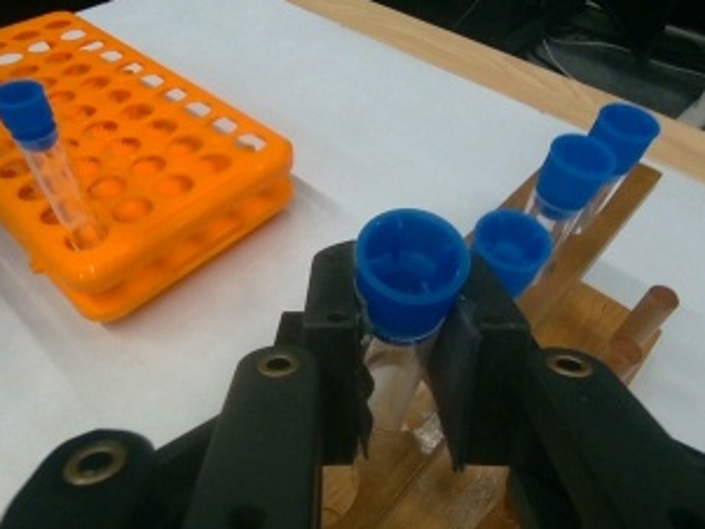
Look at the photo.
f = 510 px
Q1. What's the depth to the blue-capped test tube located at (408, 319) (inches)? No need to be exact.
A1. around 3 in

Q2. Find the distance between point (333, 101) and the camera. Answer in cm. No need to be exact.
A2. around 37 cm

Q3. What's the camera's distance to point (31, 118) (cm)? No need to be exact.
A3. around 16 cm

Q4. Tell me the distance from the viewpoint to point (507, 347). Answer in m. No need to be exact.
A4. around 0.07 m

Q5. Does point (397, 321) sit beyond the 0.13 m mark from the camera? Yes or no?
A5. no

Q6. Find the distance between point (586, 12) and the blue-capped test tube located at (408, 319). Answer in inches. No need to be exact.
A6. around 88 in

